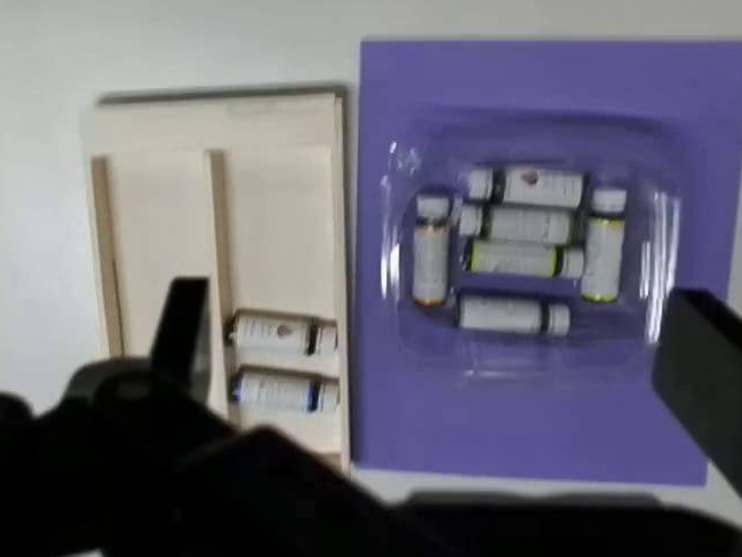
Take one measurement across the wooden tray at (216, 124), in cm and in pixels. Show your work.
True size ~ 18.9 cm
Edge pixels: (97, 278), (349, 274)
Size in the image = sqrt((349 - 97)**2 + (278 - 274)**2) = 252 px
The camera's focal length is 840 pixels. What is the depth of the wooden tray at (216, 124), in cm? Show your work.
Depth = focal length * true size / size in the image = 840 * 18.9 / 252 = 63.0 cm
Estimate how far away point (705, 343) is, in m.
0.14
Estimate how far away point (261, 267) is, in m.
0.62
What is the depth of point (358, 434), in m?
0.65
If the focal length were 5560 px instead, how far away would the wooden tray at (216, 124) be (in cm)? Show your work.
Depth = focal length * true size / size in the image = 5560 * 18.9 / 252 = 417.0 cm
